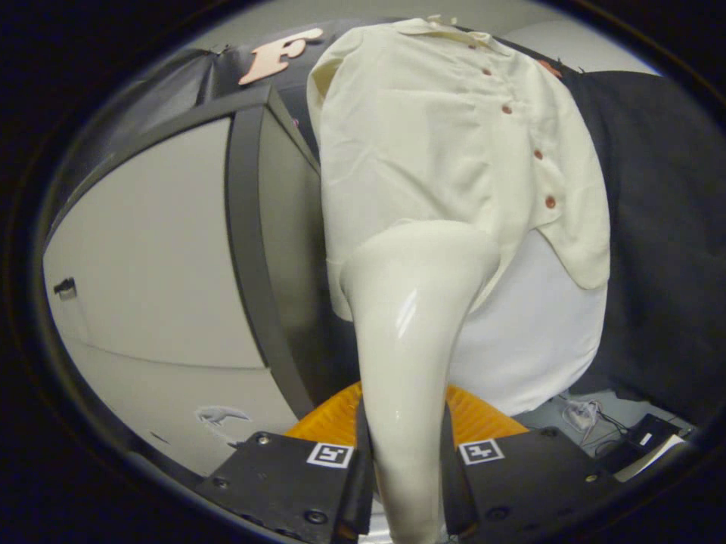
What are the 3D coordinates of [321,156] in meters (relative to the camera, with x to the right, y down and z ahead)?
(-0.050, -0.142, 0.239)

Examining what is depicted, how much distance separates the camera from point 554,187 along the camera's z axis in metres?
0.228

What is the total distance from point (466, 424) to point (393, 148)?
26.9 centimetres

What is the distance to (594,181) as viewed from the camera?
0.225m

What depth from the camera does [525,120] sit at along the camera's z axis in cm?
21.6

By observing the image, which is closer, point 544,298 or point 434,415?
point 434,415

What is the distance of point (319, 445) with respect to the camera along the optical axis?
67 mm

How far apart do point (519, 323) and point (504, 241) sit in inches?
4.49

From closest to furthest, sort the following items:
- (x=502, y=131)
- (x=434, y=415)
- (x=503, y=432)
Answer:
(x=503, y=432)
(x=434, y=415)
(x=502, y=131)

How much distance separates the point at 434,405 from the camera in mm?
92

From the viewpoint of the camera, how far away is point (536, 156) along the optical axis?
0.737ft

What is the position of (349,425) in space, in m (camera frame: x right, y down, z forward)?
(-0.010, 0.079, 0.092)

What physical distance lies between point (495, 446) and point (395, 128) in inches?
11.88

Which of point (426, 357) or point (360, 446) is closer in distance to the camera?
point (360, 446)

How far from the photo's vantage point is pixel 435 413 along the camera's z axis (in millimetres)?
91

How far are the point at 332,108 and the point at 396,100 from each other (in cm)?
7.6

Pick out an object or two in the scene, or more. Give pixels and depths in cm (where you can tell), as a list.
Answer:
- small black box [643,434]
- garment steamer [409,332]: 10.5 cm
- white board [538,332]: 24.0 cm
- cream button-up shirt [439,143]: 22.7 cm

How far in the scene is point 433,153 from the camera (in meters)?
0.228
